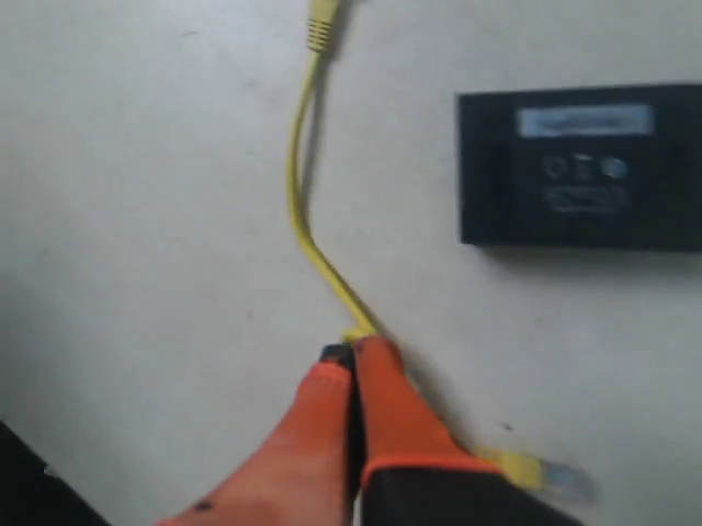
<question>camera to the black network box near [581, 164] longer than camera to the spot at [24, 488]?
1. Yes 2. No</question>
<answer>2</answer>
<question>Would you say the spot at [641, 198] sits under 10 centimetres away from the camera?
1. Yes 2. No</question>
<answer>2</answer>
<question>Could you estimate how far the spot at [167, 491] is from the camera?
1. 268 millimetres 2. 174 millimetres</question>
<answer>1</answer>
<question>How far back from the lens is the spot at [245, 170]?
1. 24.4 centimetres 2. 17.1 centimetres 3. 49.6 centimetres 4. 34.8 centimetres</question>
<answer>1</answer>
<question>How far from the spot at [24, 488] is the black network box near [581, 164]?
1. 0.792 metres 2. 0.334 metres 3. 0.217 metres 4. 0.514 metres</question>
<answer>2</answer>
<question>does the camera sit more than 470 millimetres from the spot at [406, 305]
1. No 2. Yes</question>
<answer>1</answer>
